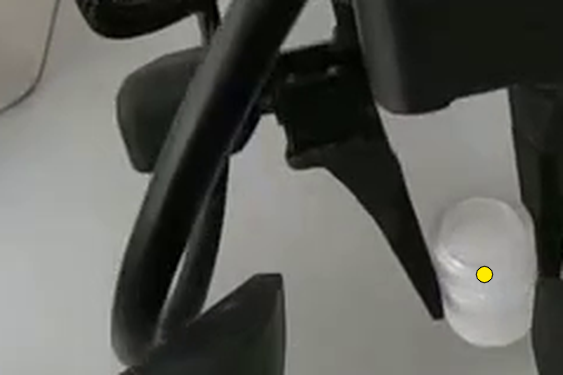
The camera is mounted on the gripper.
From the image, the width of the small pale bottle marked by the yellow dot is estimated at 0.031 m.
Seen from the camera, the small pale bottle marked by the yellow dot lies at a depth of 0.234 m.
